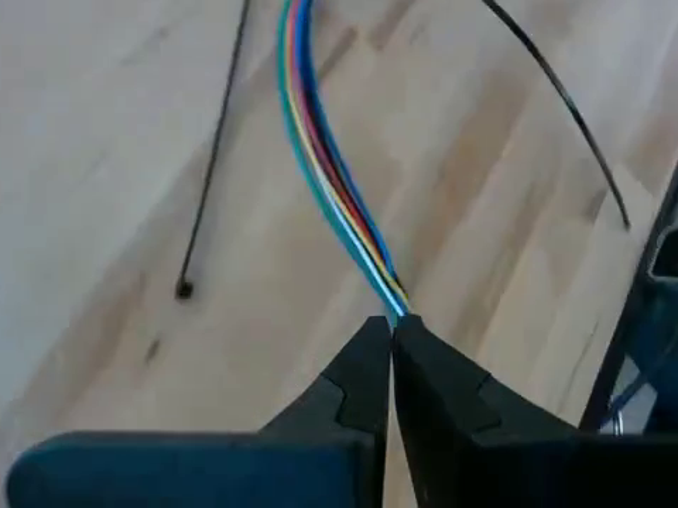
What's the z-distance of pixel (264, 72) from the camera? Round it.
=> 21cm
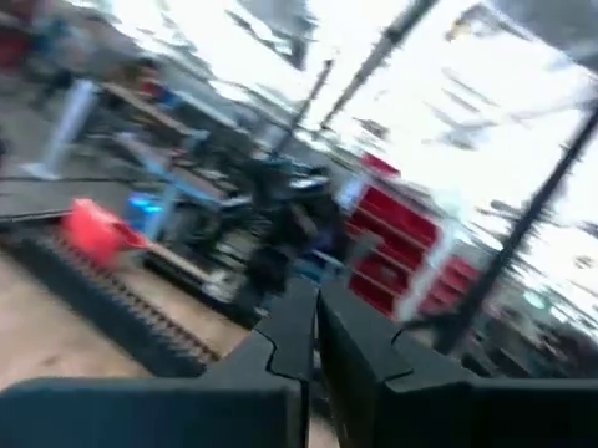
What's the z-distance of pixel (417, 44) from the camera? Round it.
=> 316cm
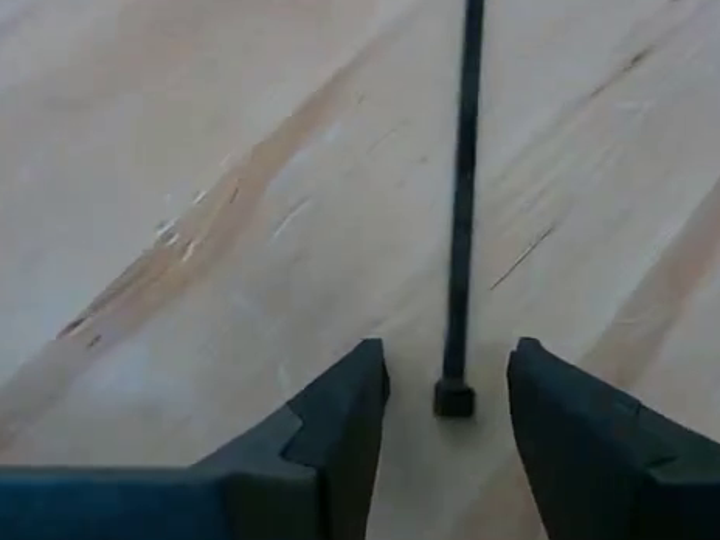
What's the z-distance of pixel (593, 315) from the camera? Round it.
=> 11cm
